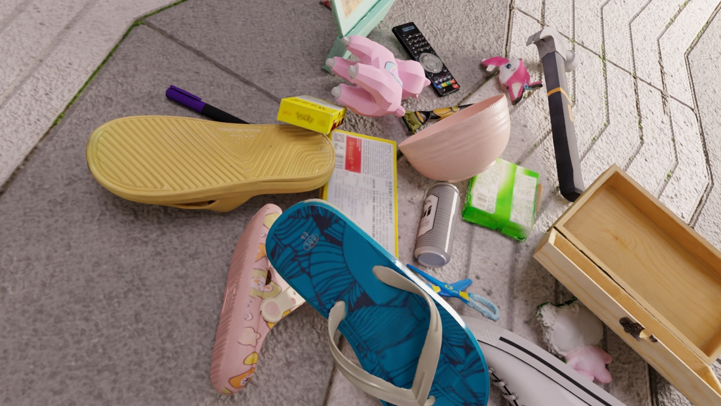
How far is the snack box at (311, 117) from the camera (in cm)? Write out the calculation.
Edges: (280, 104), (342, 122)
Actual size ≈ 8.0 cm
Size in pixels = √((342 − 280)² + (122 − 104)²) = 65 px
Focal length ≈ 520 px
Distance from the camera = focal length × actual size / size in pixels = 520 × 8.0 / 65 = 64.0 cm
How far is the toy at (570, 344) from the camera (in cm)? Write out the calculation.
Edges: (573, 297), (597, 381)
Actual size ≈ 10.4 cm
Size in pixels = √((597 − 573)² + (381 − 297)²) = 87 px
Distance from the camera = focal length × actual size / size in pixels = 520 × 10.4 / 87 = 62.2 cm
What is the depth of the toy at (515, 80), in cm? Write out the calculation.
Edges: (483, 59), (517, 103)
Actual size ≈ 9.1 cm
Size in pixels = √((517 − 483)² + (103 − 59)²) = 56 px
Distance from the camera = focal length × actual size / size in pixels = 520 × 9.1 / 56 = 84.5 cm
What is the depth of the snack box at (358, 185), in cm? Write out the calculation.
Edges: (389, 139), (392, 254)
Actual size ≈ 14.0 cm
Size in pixels = √((392 − 389)² + (254 − 139)²) = 115 px
Distance from the camera = focal length × actual size / size in pixels = 520 × 14.0 / 115 = 63.3 cm
